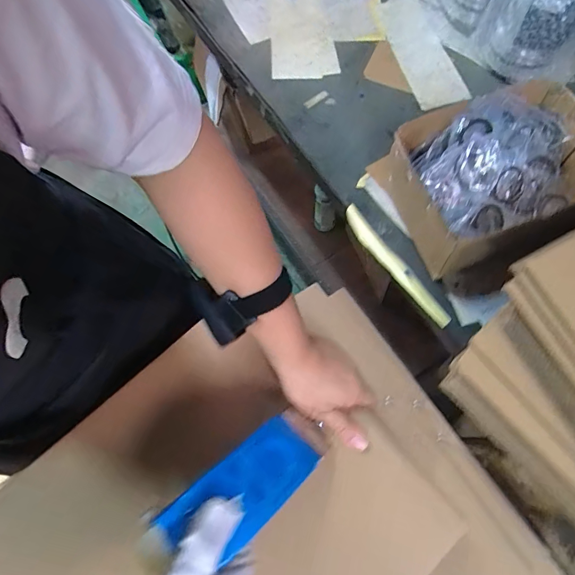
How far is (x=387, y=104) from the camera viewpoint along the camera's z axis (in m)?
0.535

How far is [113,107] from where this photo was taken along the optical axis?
0.225 m

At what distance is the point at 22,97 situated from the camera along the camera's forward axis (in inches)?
8.03

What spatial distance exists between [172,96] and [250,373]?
0.888 feet

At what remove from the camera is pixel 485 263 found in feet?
1.403

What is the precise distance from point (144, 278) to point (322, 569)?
35.0 centimetres

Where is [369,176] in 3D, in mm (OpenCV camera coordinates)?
(108, -141, 491)

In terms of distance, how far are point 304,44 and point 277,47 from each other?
41 mm

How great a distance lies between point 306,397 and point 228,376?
0.341ft

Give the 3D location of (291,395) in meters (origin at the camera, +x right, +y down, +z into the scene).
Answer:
(0.005, 0.104, 0.361)

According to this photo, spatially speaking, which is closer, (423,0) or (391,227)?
(391,227)

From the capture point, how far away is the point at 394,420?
0.522 m

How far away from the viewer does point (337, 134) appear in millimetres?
518

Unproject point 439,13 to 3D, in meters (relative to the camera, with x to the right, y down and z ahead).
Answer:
(0.231, -0.412, 0.576)

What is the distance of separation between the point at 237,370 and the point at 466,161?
1.104 feet

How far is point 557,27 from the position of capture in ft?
1.457

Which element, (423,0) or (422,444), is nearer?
(422,444)

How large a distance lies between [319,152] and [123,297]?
0.985 feet

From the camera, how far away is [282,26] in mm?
608

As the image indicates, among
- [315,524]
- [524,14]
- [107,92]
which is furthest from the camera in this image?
[524,14]

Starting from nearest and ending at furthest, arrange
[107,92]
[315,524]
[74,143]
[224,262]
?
[107,92] → [74,143] → [224,262] → [315,524]

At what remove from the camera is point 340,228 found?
0.892 meters
